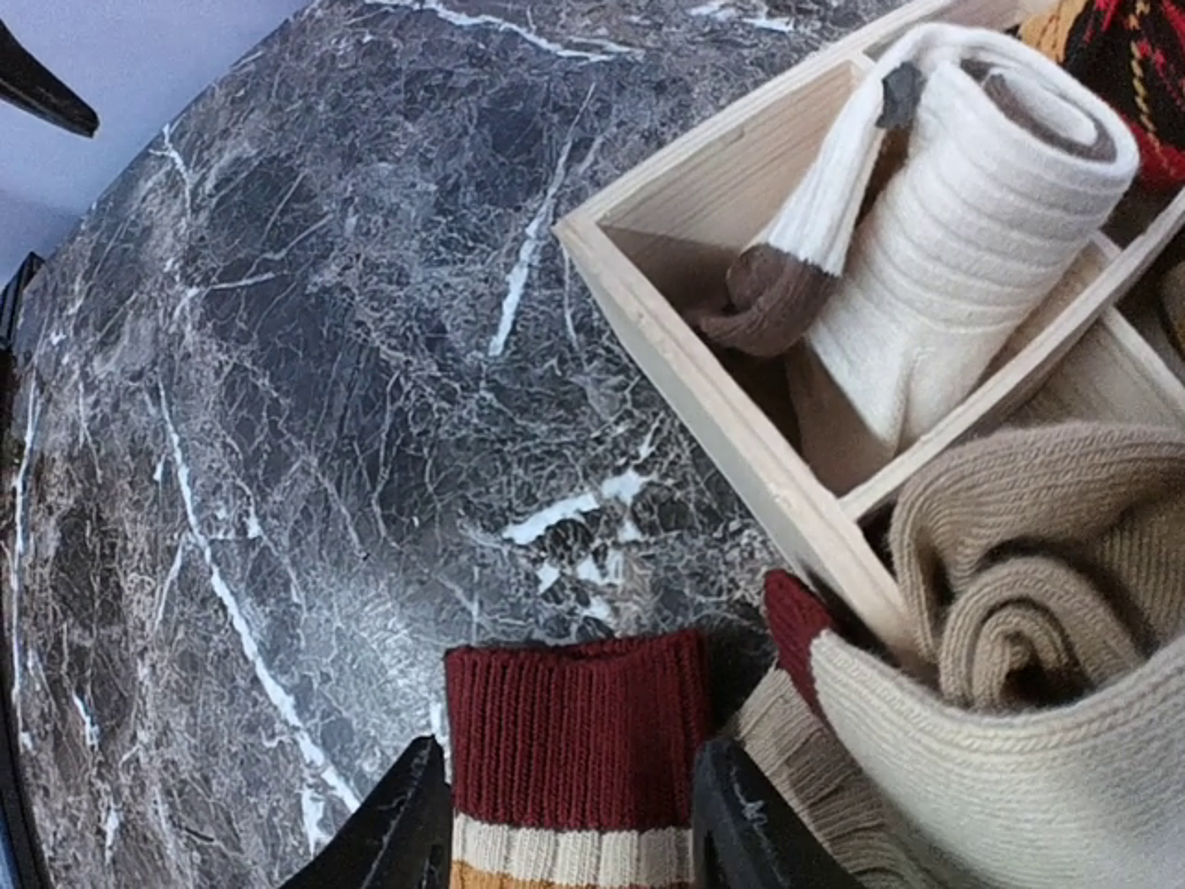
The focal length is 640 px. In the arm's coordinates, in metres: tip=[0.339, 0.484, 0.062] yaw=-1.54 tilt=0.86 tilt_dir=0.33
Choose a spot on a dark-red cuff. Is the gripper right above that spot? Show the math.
Dark-red cuff: pixel (574, 736)
Spot straight below the gripper: (625, 748)
Error right in the picture ≈ -0.012 m
Error up in the picture ≈ 0.002 m
Picture right, in the arm's axes = (cos(yaw), sin(yaw)) = (cos(-1.54), sin(-1.54)) = (0.031, -1.000)
Picture up, in the arm's axes = (-sin(yaw), cos(yaw)) = (1.000, 0.031)
Move = error right × picture right + error up × picture up = -0.012 × (0.031, -1.000) + 0.002 × (1.000, 0.031) = (0.002, 0.012) m
Goal = tip + move = (0.339, 0.484) + (0.002, 0.012) = (0.341, 0.496) m
Length of the move = √(0.002² + 0.012²) = 0.012 m
Lined up (within 0.02 m)? 0.012 < 0.02, so yes
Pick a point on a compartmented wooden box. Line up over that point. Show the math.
Compartmented wooden box: pixel (663, 232)
Spot straight below the gripper: (625, 748)
Error right in the picture ≈ 0.018 m
Error up in the picture ≈ 0.102 m
Picture right, in the arm's axes = (cos(yaw), sin(yaw)) = (cos(-1.54), sin(-1.54)) = (0.031, -1.000)
Picture up, in the arm's axes = (-sin(yaw), cos(yaw)) = (1.000, 0.031)
Move = error right × picture right + error up × picture up = 0.018 × (0.031, -1.000) + 0.102 × (1.000, 0.031) = (0.103, -0.015) m
Goal = tip + move = (0.339, 0.484) + (0.103, -0.015) = (0.442, 0.469) m
Length of the move = √(0.103² + (-0.015)²) = 0.104 m
Lined up to begin with (within 0.02 m)? 0.104 ≥ 0.02, so no
